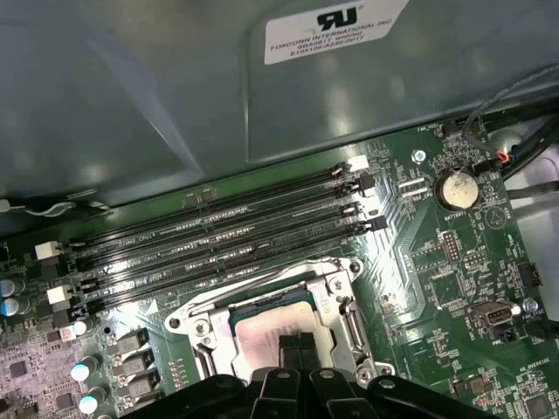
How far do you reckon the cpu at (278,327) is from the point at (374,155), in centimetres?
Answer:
Around 10.2 centimetres, point to point.
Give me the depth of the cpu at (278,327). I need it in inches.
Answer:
The cpu at (278,327) sits about 6.5 inches away.
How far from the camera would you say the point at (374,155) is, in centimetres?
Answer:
Roughly 18.6 centimetres from the viewpoint.
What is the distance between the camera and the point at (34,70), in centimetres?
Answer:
I'd say 6.1 centimetres.
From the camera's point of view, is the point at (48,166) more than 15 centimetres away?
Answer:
No
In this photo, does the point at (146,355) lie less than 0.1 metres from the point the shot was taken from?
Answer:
No
